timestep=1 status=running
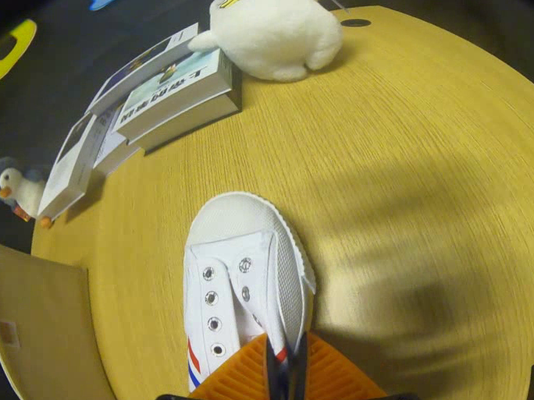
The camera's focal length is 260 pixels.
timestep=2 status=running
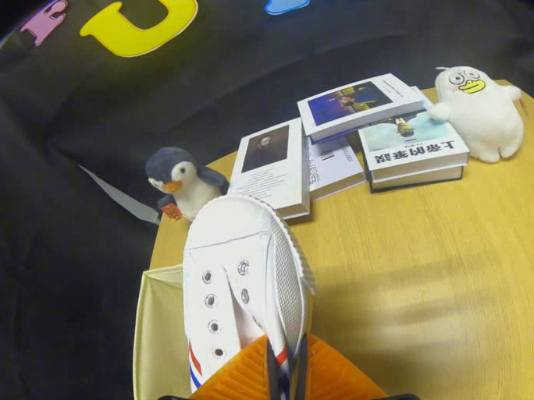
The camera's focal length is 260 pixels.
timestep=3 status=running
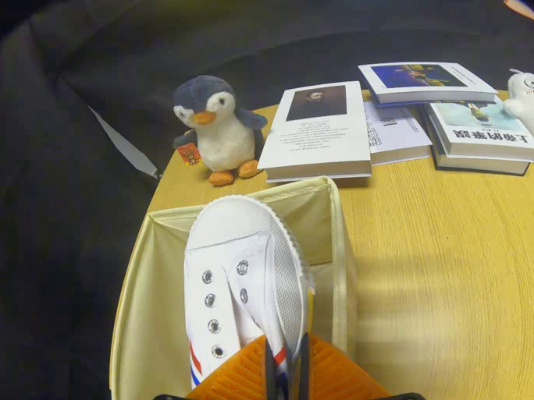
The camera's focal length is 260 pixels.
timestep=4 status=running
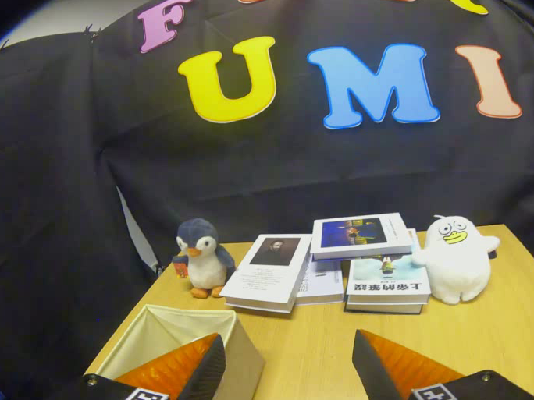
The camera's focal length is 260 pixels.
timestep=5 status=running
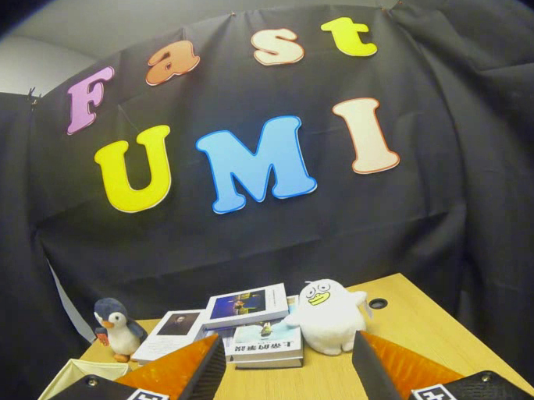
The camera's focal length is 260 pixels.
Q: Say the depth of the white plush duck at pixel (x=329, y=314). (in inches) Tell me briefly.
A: About 18.3 inches from the camera.
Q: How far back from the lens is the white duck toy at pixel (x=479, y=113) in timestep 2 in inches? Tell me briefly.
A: 10.8 inches.
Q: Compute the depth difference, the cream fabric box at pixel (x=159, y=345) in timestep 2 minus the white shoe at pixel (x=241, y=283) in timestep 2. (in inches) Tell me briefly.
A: 6.5 inches more distance.
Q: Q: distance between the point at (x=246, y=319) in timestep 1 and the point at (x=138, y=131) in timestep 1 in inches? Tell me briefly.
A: Roughly 11.9 inches in a straight line.
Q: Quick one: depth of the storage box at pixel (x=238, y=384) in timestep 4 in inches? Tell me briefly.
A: 11.5 inches.
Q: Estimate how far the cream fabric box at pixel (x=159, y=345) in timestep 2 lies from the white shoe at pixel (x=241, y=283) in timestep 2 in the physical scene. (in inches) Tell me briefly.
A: I get 11.5 inches.
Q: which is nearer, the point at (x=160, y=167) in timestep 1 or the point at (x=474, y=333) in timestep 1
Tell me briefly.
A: I'd say the point at (x=474, y=333) in timestep 1.
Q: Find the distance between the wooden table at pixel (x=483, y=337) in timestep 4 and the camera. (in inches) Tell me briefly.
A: That's 11.0 inches.
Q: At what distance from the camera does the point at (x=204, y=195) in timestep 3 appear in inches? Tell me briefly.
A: 21.0 inches.
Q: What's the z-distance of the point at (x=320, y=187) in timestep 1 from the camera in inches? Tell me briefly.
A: Roughly 8.3 inches.
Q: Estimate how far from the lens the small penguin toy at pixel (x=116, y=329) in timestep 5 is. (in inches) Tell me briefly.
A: I'd estimate 21.5 inches.
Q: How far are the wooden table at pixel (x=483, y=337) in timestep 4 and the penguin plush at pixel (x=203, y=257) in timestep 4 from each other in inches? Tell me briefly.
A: Somewhere around 26.5 inches.
